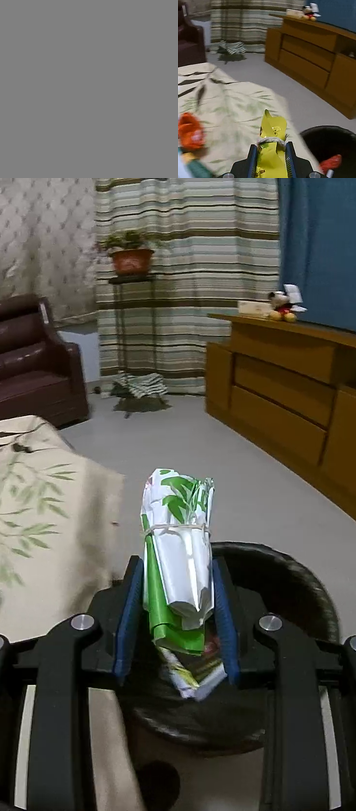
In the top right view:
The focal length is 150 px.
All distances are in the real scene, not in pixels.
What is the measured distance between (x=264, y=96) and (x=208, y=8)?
2336 millimetres

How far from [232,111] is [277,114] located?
8.0cm

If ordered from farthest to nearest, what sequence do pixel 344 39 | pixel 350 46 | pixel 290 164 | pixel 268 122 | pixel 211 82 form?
pixel 350 46 → pixel 344 39 → pixel 211 82 → pixel 268 122 → pixel 290 164

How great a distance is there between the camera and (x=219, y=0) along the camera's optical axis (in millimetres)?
1894

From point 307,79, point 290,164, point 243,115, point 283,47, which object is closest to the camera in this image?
point 290,164

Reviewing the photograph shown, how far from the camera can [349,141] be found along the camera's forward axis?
362 millimetres

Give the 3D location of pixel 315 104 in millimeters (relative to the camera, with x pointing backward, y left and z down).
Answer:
(-1316, -448, 135)

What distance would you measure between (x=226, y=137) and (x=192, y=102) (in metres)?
0.12

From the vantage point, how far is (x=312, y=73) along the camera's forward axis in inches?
55.57

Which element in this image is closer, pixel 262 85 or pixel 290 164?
pixel 290 164

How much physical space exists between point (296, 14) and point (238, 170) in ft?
5.67

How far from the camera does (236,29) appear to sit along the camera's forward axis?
2.02 m

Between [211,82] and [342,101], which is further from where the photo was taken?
[342,101]

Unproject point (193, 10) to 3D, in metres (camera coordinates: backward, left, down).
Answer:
(-1.892, 1.140, -1.295)

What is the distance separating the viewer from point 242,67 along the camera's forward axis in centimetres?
187.0

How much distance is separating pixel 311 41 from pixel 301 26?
185 mm

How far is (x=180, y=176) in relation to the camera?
12.4 cm

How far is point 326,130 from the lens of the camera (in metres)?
0.39

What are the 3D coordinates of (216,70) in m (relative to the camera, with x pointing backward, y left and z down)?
(-0.467, 0.166, -0.065)

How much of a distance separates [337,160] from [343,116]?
0.95m

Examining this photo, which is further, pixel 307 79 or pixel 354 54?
pixel 307 79

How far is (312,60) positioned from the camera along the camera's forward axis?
53.84 inches

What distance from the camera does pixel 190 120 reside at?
18.4 cm
